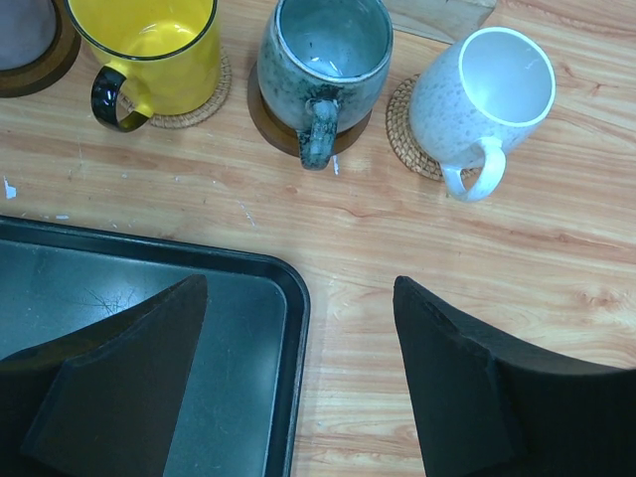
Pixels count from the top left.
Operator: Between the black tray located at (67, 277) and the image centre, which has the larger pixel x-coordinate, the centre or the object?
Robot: The centre
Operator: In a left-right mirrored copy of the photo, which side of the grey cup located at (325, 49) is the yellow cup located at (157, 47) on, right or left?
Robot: Right
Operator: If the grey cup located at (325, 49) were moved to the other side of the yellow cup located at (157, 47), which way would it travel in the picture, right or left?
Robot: Left
